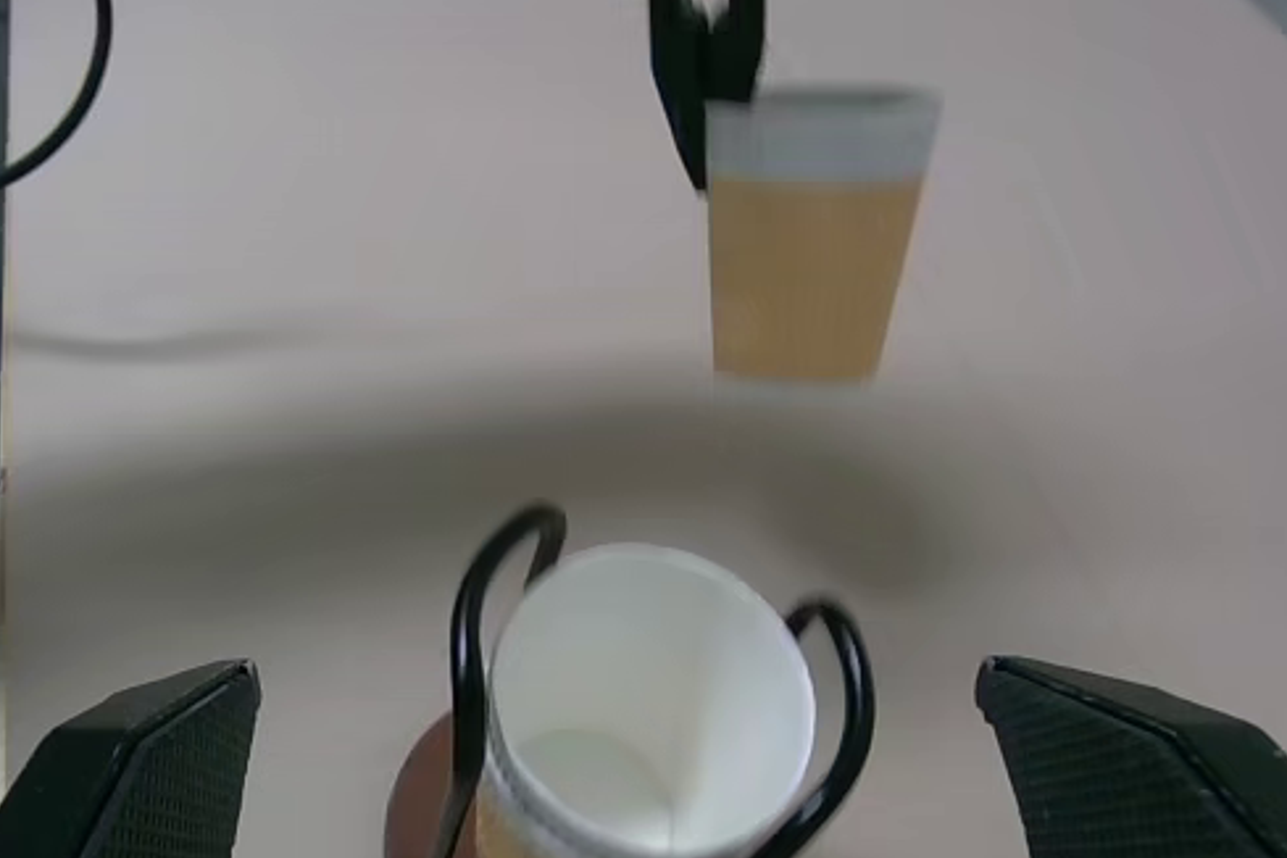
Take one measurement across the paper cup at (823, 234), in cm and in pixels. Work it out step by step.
True size ≈ 5.7 cm
Edges: (711, 234), (909, 234)
Apparent size = 909 - 711 = 198 px
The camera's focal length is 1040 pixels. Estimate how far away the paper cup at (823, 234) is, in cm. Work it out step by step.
Depth = focal length · true size / apparent size = 1040 · 5.7 / 198 = 29.9 cm
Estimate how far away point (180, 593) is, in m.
0.345
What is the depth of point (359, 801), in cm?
31.3
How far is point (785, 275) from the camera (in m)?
0.310
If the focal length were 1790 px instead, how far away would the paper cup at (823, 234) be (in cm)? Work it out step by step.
Depth = focal length · true size / apparent size = 1790 · 5.7 / 198 = 51.5 cm
